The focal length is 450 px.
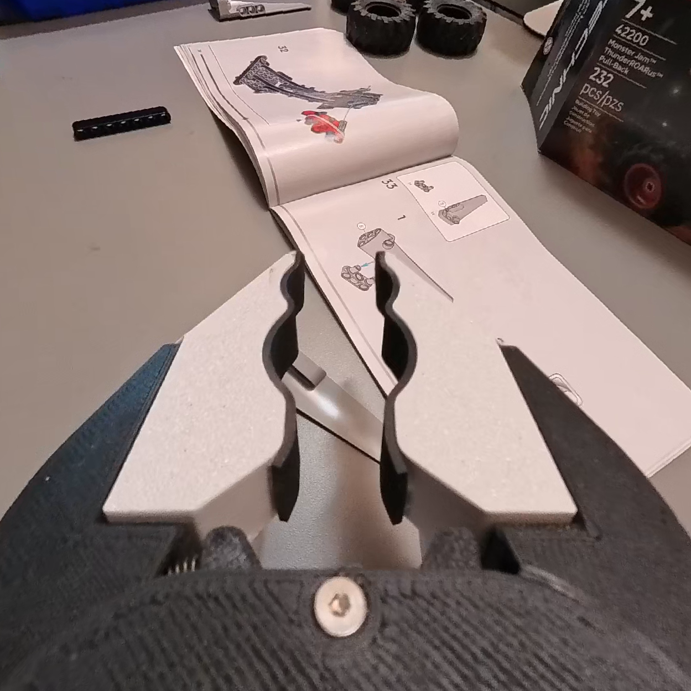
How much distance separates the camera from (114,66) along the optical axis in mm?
287

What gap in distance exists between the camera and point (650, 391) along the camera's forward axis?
0.20 metres

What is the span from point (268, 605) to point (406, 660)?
0.051ft

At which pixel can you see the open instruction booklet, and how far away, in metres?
[355,133], 0.239 metres

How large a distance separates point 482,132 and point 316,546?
0.27 m

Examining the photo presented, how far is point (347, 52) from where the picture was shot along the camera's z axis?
32.9 centimetres

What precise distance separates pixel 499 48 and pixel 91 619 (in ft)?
1.49

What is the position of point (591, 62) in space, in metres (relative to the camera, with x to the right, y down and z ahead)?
(0.139, -0.161, 0.236)

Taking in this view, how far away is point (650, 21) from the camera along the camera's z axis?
207 millimetres

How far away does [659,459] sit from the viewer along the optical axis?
7.41 inches

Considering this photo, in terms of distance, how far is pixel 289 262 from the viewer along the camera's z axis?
4.77 inches

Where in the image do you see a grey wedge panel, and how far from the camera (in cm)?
(326, 403), 18.3 cm

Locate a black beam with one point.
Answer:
(119, 122)

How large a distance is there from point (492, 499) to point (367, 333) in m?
0.14

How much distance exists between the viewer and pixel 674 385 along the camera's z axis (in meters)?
0.21

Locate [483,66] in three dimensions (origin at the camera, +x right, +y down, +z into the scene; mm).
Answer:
(114, -231, 343)

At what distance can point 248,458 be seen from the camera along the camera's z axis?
72 mm
